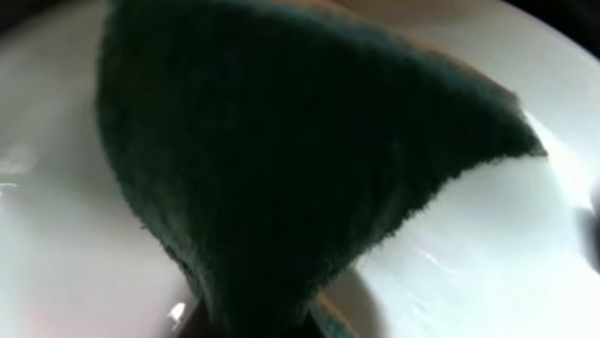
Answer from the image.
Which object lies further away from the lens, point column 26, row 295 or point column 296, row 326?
point column 26, row 295
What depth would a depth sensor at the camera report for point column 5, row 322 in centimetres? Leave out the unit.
11.6
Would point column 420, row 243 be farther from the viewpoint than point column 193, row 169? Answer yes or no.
Yes.
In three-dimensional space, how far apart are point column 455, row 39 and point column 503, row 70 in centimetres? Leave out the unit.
1.3
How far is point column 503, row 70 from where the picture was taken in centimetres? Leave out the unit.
11.4
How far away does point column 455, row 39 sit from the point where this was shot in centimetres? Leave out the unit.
11.0
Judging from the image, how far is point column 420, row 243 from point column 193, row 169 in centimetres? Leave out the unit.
7.0
